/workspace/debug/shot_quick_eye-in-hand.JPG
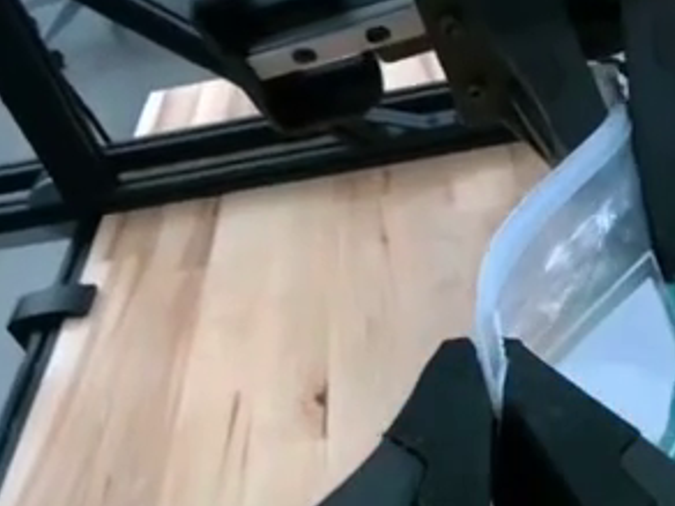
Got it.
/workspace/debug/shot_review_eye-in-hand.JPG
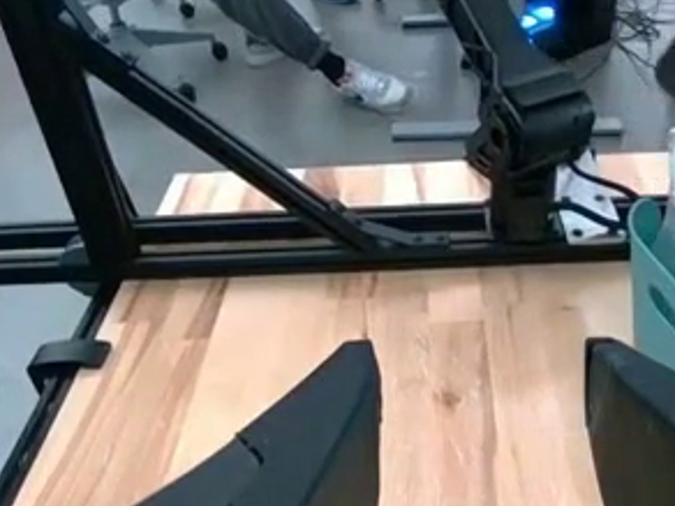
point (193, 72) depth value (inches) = 122.1
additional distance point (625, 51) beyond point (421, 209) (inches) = 83.9
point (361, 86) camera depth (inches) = 104.7
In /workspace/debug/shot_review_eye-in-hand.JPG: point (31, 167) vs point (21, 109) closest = point (31, 167)
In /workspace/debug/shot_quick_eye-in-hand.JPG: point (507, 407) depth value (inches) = 3.2
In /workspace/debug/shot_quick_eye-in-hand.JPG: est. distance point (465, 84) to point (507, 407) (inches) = 4.1
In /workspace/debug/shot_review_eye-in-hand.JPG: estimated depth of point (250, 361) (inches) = 23.1
